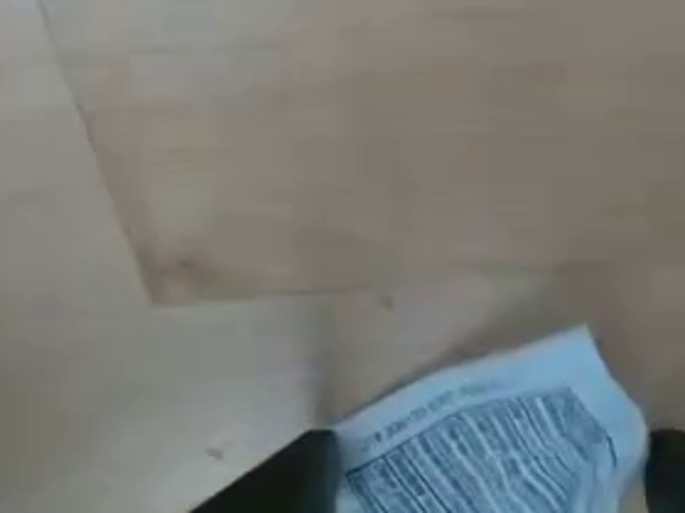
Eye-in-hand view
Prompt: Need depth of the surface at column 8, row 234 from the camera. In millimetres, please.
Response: 95 mm.

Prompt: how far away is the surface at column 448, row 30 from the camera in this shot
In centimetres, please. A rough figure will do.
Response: 8 cm.

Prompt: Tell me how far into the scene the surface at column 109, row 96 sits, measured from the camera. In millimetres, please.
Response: 85 mm.

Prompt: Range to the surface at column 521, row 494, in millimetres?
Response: 103 mm.

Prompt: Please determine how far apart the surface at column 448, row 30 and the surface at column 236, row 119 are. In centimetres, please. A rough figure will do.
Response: 2 cm.

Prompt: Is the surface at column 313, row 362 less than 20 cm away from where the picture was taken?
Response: Yes.

